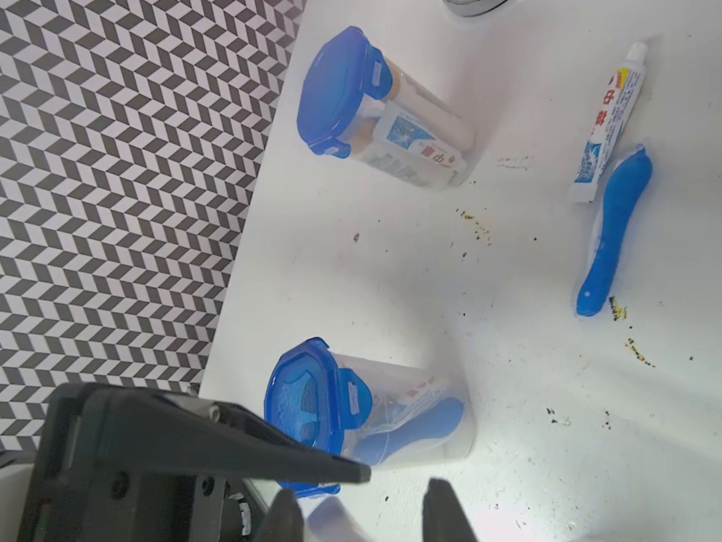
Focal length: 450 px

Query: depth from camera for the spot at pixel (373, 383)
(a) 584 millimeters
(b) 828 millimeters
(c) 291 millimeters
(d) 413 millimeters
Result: c
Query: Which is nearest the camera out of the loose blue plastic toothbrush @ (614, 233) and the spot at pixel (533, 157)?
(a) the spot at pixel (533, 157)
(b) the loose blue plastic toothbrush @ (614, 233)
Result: b
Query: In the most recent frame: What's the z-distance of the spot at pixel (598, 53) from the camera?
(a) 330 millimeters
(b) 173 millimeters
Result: a
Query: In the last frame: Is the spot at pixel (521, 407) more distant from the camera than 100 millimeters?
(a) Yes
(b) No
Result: a
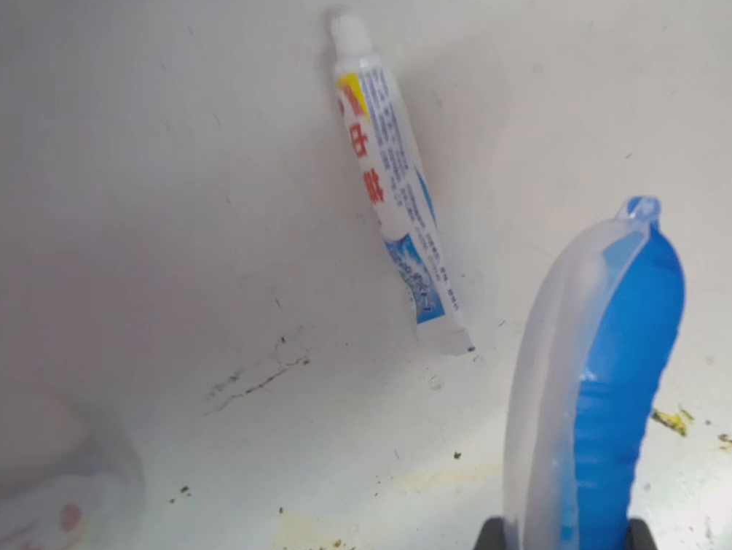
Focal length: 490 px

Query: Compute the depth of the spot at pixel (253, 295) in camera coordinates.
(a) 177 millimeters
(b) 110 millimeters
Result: a
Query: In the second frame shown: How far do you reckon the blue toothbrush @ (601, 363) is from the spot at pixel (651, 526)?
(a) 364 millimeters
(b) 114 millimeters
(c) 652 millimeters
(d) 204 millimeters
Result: b
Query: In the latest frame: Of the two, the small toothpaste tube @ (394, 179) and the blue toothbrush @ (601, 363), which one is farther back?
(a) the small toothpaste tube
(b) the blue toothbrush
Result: a
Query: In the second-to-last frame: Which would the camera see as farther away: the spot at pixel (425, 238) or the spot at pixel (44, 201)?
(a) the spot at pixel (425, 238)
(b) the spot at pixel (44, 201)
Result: b
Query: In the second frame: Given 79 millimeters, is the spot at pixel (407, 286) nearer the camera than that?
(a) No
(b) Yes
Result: a
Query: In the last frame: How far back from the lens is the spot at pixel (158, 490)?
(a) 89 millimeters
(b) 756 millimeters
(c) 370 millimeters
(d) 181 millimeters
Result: d
